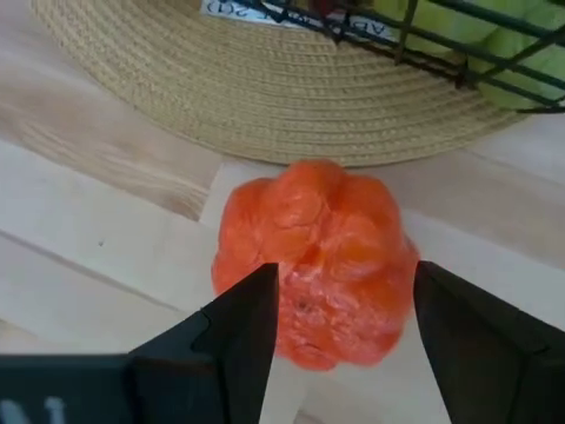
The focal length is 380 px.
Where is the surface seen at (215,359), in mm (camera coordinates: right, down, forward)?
(-10, 22, 58)

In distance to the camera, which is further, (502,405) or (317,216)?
(317,216)

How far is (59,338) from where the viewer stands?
8.05 inches

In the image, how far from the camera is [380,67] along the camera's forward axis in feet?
0.555

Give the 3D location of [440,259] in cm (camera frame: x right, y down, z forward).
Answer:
(7.3, 2.2, 16.9)

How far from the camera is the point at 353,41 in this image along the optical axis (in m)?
0.169

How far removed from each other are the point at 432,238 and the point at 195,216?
113mm

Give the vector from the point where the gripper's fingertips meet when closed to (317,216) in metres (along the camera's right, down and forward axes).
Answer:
(-0.009, -0.018, 0.009)

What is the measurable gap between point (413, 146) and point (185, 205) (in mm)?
112

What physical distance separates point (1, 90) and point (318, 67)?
0.164 metres

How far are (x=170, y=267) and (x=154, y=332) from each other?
0.034m

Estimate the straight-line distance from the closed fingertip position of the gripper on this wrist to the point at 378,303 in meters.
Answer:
0.017

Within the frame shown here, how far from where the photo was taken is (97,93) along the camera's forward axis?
19.7 centimetres

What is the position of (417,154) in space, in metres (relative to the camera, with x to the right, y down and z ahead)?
(0.061, -0.026, 0.168)

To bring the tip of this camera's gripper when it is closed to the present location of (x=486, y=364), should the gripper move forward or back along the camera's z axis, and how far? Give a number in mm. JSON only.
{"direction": "back", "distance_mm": 42}

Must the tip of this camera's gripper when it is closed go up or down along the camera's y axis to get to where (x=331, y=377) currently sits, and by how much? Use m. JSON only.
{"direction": "down", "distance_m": 0.060}

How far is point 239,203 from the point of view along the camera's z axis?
134 millimetres

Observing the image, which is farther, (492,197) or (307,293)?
(492,197)

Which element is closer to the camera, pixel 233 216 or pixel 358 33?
pixel 233 216

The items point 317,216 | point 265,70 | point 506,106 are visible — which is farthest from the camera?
point 265,70

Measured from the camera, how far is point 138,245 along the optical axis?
19.6cm

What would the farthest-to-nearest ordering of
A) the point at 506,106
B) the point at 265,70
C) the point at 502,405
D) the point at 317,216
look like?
the point at 265,70
the point at 506,106
the point at 317,216
the point at 502,405

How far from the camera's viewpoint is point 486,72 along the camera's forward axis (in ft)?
0.474

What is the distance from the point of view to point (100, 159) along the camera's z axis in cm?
19.8

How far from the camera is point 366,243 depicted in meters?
0.114

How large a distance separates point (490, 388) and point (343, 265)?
0.182 feet

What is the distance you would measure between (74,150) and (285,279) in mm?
142
